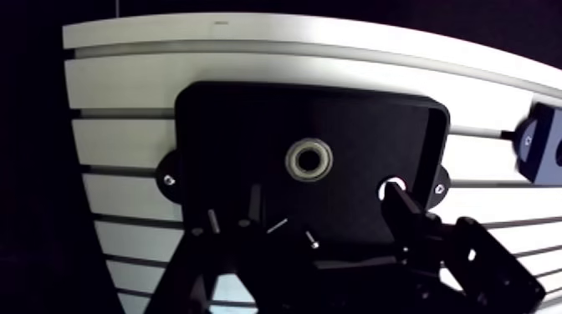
Operator: For this photo, is the spot at pixel (299, 25) or the spot at pixel (462, 145) closer to the camera?
Robot: The spot at pixel (299, 25)
Operator: For this photo, is the spot at pixel (418, 205) or the spot at pixel (332, 134) closer to the camera?
Robot: The spot at pixel (418, 205)
Operator: Range to the spot at pixel (115, 207)?
Robot: Approximately 0.262 m
Operator: How far are the spot at pixel (173, 156) and the spot at pixel (299, 25) from each other?
Robot: Approximately 0.132 m
Operator: What's the distance to the spot at pixel (173, 156) from the camera position?
Robot: Approximately 0.234 m
Operator: Please estimate how far the spot at pixel (418, 205) lies from the spot at pixel (462, 196).
Robot: Approximately 0.162 m
Operator: What's the spatial distance between the spot at pixel (462, 145) and the spot at pixel (332, 134)?
Robot: Approximately 0.120 m
Operator: How far away does the spot at pixel (462, 196) sit from the point where this was shot?
Robot: Approximately 0.259 m
